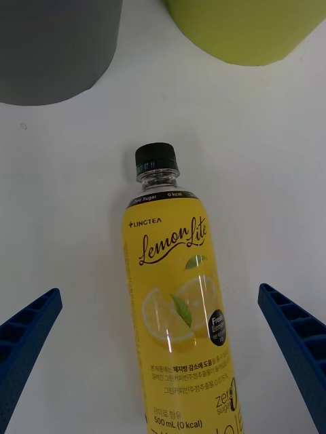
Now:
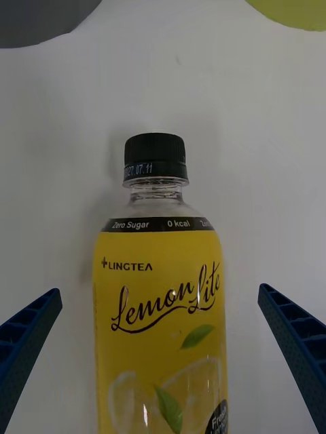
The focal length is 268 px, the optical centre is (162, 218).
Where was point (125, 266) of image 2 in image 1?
[144, 222]
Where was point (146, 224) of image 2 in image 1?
[154, 196]
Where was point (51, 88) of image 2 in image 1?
[80, 126]
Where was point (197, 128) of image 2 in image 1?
[183, 141]
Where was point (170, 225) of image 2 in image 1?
[169, 195]
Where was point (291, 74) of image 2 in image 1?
[246, 97]
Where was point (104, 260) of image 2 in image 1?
[130, 222]
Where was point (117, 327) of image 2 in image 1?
[143, 262]
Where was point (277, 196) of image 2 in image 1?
[248, 183]
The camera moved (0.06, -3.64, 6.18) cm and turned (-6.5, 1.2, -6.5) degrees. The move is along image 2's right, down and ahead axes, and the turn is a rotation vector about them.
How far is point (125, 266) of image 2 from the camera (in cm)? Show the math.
Same point in image 1: (144, 222)
Lens distortion: small
Without the rotation = (144, 222) rotated by (6.5, -1.2, 6.5) degrees = (140, 189)
Parallax in y = 189 - 266 = -77 px
Pixels from centre = 189 - 218 = -29 px
Depth = (focal length * move down - pixels from centre * move ahead) / parallax = (268 * (-3.64) - (-29) * 6.18) / (-77) = (-975.52 - (-179.22)) / (-77) = -796.3 / (-77) = 10.3 cm
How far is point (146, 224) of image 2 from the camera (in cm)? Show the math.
Same point in image 1: (154, 196)
Lens distortion: small
Without the rotation = (154, 196) rotated by (6.5, -1.2, 6.5) degrees = (153, 164)
Parallax in y = 164 - 224 = -60 px
Pixels from centre = 164 - 218 = -54 px
Depth = (focal length * move down - pixels from centre * move ahead) / parallax = (268 * (-3.64) - (-54) * 6.18) / (-60) = (-975.52 - (-333.72)) / (-60) = -641.8 / (-60) = 10.7 cm
